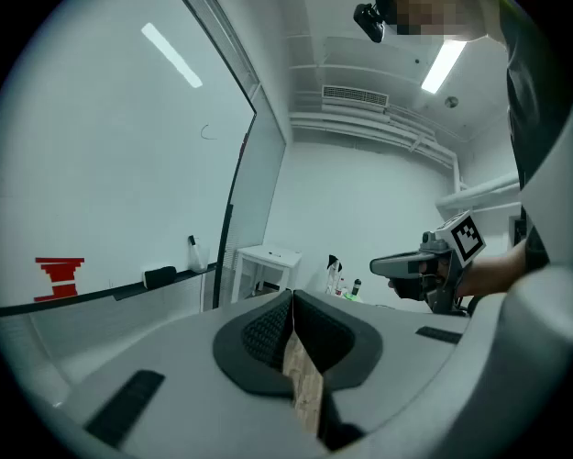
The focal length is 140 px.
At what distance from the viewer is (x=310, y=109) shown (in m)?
1.865

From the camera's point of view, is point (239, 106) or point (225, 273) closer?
point (239, 106)

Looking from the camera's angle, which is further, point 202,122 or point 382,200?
point 382,200

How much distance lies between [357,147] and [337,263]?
81.15 inches

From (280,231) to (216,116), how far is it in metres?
1.857

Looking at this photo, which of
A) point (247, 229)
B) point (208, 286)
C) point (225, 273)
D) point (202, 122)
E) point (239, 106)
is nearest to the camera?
point (202, 122)

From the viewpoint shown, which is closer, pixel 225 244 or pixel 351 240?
pixel 225 244

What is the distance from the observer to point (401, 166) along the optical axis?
1949 mm

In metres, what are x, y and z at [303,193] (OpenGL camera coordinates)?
(0.267, 0.589, -2.187)

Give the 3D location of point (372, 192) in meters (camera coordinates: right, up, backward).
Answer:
(1.443, 0.619, -2.048)

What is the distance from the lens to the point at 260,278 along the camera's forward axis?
225.7 cm

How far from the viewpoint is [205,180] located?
0.508m

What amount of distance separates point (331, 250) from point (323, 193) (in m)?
0.931

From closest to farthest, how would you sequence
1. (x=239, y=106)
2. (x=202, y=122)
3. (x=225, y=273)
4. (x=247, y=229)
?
1. (x=202, y=122)
2. (x=239, y=106)
3. (x=225, y=273)
4. (x=247, y=229)

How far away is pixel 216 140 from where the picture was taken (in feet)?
1.618

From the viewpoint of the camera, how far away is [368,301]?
2.066 meters

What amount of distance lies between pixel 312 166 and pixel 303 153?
29.6 cm

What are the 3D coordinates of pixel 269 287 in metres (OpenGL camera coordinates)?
(-0.309, -1.032, -2.338)

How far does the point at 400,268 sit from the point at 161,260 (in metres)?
0.656

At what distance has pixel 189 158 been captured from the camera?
1.312 ft

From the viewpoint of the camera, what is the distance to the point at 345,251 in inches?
83.57

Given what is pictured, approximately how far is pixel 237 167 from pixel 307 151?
193.8cm

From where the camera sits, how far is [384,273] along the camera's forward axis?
0.212 meters
